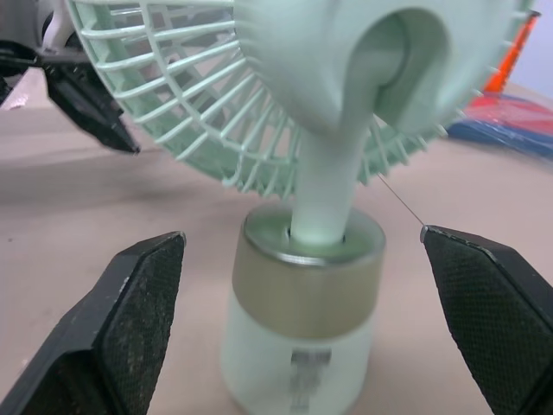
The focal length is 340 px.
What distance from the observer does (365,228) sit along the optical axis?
0.126 metres

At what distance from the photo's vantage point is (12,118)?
1.306 ft

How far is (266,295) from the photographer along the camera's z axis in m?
0.123

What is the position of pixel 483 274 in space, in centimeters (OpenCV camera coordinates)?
(4.4, 1.4, 7.1)

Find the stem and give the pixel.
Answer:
[328,186]

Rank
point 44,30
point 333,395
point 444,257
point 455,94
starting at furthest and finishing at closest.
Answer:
point 44,30 → point 333,395 → point 444,257 → point 455,94

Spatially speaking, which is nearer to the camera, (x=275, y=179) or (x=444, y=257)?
(x=444, y=257)

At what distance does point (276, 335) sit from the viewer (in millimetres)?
127

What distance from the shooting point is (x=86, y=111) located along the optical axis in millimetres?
211

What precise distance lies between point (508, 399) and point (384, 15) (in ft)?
0.248

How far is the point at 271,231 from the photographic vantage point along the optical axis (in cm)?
12.2

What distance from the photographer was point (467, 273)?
7.7cm

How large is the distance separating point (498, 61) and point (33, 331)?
24.4 centimetres

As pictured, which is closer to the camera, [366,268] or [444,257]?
[444,257]

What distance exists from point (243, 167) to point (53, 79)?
181 mm

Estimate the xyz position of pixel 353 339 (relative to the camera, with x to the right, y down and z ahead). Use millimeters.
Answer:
(30, 51, 132)

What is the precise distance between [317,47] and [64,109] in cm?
22.3

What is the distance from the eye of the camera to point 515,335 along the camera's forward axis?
0.062 meters
